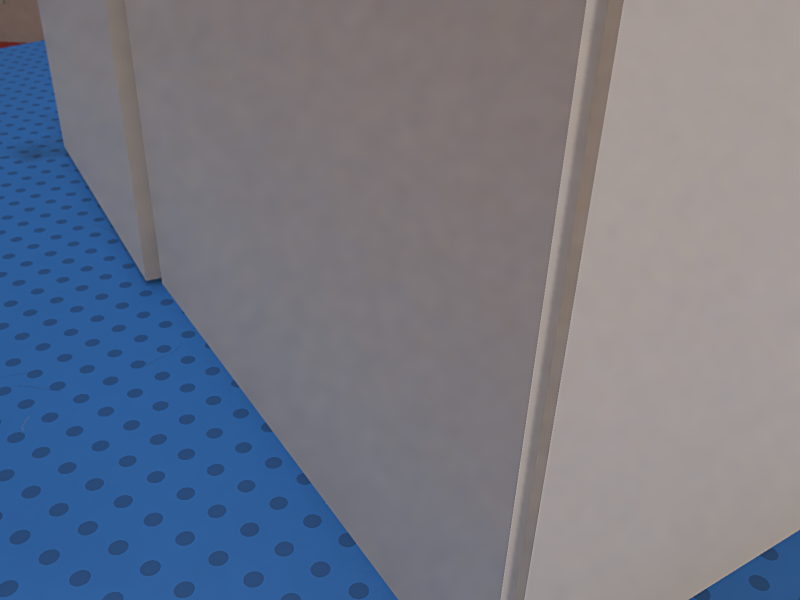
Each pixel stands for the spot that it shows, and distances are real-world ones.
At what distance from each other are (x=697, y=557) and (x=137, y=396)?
9.87 inches

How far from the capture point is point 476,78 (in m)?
0.171

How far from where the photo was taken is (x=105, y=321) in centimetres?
42.9

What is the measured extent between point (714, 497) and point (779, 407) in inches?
1.39

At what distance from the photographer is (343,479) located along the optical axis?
296mm

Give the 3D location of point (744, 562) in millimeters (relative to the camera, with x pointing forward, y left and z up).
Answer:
(297, -129, -98)

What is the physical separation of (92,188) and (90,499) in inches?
12.32

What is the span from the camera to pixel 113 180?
483 mm

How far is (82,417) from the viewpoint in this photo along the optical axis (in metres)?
0.359

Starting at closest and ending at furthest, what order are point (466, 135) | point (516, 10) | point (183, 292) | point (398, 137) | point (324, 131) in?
1. point (516, 10)
2. point (466, 135)
3. point (398, 137)
4. point (324, 131)
5. point (183, 292)

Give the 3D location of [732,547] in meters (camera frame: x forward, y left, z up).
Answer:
(0.284, -0.119, -0.088)

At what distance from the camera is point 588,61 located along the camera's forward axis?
14.6cm

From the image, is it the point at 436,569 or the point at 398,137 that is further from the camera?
the point at 436,569

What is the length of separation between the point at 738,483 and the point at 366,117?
16.9cm

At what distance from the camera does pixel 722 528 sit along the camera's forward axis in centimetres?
27.1

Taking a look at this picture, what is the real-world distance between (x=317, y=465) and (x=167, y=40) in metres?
0.194

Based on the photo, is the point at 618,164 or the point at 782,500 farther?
the point at 782,500

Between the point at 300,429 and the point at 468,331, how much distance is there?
0.145 metres

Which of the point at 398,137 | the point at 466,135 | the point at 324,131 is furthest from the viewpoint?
the point at 324,131

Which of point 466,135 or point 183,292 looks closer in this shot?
point 466,135

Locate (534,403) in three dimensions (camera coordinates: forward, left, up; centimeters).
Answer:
(18.5, -3.1, -2.4)

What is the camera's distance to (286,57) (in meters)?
0.248

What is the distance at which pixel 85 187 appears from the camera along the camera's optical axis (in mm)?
587
